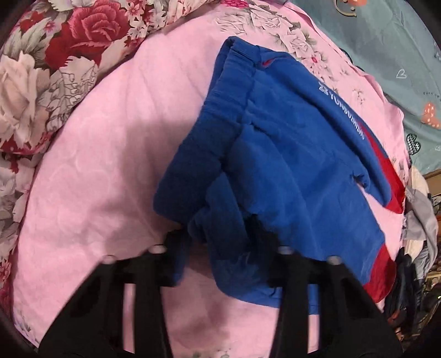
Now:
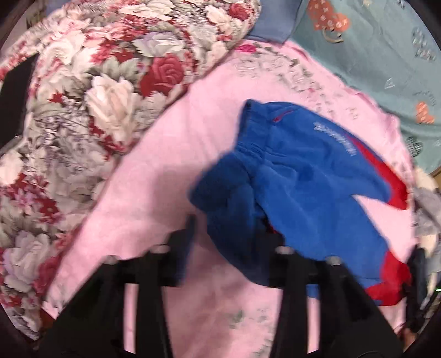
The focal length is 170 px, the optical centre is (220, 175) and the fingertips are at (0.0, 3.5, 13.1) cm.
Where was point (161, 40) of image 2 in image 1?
out of view
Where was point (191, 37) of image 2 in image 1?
out of view
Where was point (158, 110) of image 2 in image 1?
[82, 82]
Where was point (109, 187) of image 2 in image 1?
[31, 202]
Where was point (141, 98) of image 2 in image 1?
[49, 72]
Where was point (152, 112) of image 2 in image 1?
[72, 88]
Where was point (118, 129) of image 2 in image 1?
[18, 127]
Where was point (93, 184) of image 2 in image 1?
[12, 203]
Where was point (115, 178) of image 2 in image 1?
[35, 189]
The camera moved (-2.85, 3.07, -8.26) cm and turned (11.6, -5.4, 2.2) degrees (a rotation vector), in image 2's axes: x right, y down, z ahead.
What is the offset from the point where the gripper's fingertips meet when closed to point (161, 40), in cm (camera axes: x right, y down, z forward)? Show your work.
In image 1: out of view, so can't triangulate
Depth by eye ≈ 15.2 cm
Right of the camera ≈ -7.3 cm
Down from the camera ≈ -16.7 cm
Offset = (right, down, depth) - fingertips = (-7.3, -16.7, 15.2) - (0.0, 3.5, 13.1) = (-7.3, -20.2, 2.1) cm
Between the fingers? no
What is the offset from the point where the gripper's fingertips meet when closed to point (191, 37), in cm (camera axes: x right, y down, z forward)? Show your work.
In image 1: out of view, so can't triangulate
Depth by eye ≈ 18.7 cm
Right of the camera ≈ -4.3 cm
Down from the camera ≈ -20.5 cm
Offset = (right, down, depth) - fingertips = (-4.3, -20.5, 18.7) - (0.0, 3.5, 13.1) = (-4.3, -24.0, 5.6) cm
Between the fingers? no
